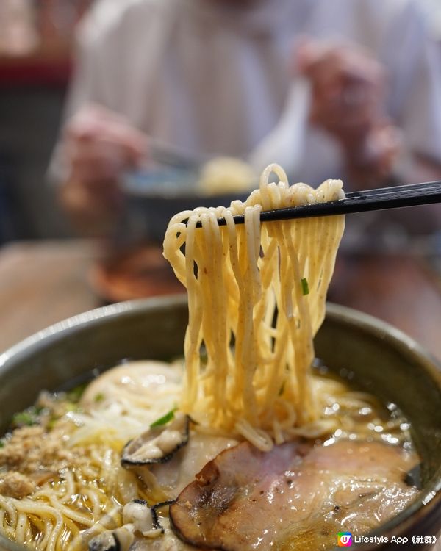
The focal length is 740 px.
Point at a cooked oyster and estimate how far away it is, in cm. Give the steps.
Position in the image: (157, 443)
Endpoints: (121, 464), (189, 425)
Apparent size = sqrt((189 - 121)**2 + (464 - 425)**2) = 78 px
Actual size ~ 3.3 cm
Distance = focal length * actual size / apparent size = 740 * 3.3 / 78 = 31.3 cm
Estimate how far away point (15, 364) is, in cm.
33.1
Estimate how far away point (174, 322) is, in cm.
36.6
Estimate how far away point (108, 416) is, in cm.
33.4
